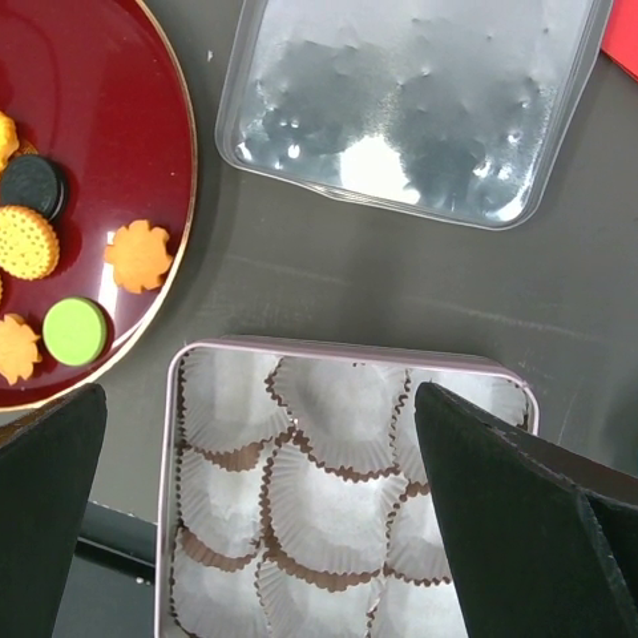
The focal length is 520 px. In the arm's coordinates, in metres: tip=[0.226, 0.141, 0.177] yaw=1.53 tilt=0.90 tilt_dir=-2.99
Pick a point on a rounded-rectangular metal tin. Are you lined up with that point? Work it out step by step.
Rounded-rectangular metal tin: pixel (352, 356)
Where the gripper would land if lowered vertically: (323, 360)
Gap right in the image ≈ 0.018 m
Gap up in the image ≈ 0.004 m
Image right, in the arm's axes = (cos(yaw), sin(yaw)) = (cos(1.53), sin(1.53)) = (0.041, 0.999)
Image up, in the arm's axes = (-sin(yaw), cos(yaw)) = (-0.999, 0.041)
Move = gap right · image right + gap up · image up = 0.018 · (0.041, 0.999) + 0.004 · (-0.999, 0.041) = (-0.003, 0.018) m
Goal = tip + move = (0.226, 0.141) + (-0.003, 0.018) = (0.223, 0.159) m
Length of the move = √((-0.003)² + 0.018²) = 0.018 m
Lined up (within 0.02 m)? 0.018 < 0.02, so yes
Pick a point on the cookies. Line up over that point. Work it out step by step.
Cookies: pixel (23, 242)
Where the gripper would land if lowered vertically: (323, 360)
Gap right in the image ≈ -0.191 m
Gap up in the image ≈ 0.070 m
Image right, in the arm's axes = (cos(yaw), sin(yaw)) = (cos(1.53), sin(1.53)) = (0.041, 0.999)
Image up, in the arm's axes = (-sin(yaw), cos(yaw)) = (-0.999, 0.041)
Move = gap right · image right + gap up · image up = -0.191 · (0.041, 0.999) + 0.070 · (-0.999, 0.041) = (-0.078, -0.188) m
Goal = tip + move = (0.226, 0.141) + (-0.078, -0.188) = (0.148, -0.047) m
Length of the move = √((-0.078)² + (-0.188)²) = 0.204 m
Lined up before moving (within 0.02 m)? 0.204 ≥ 0.02, so no
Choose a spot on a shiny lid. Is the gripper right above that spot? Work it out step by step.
Shiny lid: pixel (412, 106)
Where the gripper would land if lowered vertically: (323, 360)
Gap right in the image ≈ 0.047 m
Gap up in the image ≈ 0.141 m
Image right, in the arm's axes = (cos(yaw), sin(yaw)) = (cos(1.53), sin(1.53)) = (0.041, 0.999)
Image up, in the arm's axes = (-sin(yaw), cos(yaw)) = (-0.999, 0.041)
Move = gap right · image right + gap up · image up = 0.047 · (0.041, 0.999) + 0.141 · (-0.999, 0.041) = (-0.139, 0.053) m
Goal = tip + move = (0.226, 0.141) + (-0.139, 0.053) = (0.087, 0.194) m
Length of the move = √((-0.139)² + 0.053²) = 0.149 m
Lined up (within 0.02 m)? 0.149 ≥ 0.02, so no
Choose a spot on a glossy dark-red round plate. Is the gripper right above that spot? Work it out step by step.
Glossy dark-red round plate: pixel (7, 53)
Where the gripper would land if lowered vertically: (323, 360)
Gap right in the image ≈ -0.216 m
Gap up in the image ≈ 0.200 m
Image right, in the arm's axes = (cos(yaw), sin(yaw)) = (cos(1.53), sin(1.53)) = (0.041, 0.999)
Image up, in the arm's axes = (-sin(yaw), cos(yaw)) = (-0.999, 0.041)
Move = gap right · image right + gap up · image up = -0.216 · (0.041, 0.999) + 0.200 · (-0.999, 0.041) = (-0.209, -0.208) m
Goal = tip + move = (0.226, 0.141) + (-0.209, -0.208) = (0.017, -0.067) m
Length of the move = √((-0.209)² + (-0.208)²) = 0.295 m
Lined up (within 0.02 m)? 0.295 ≥ 0.02, so no
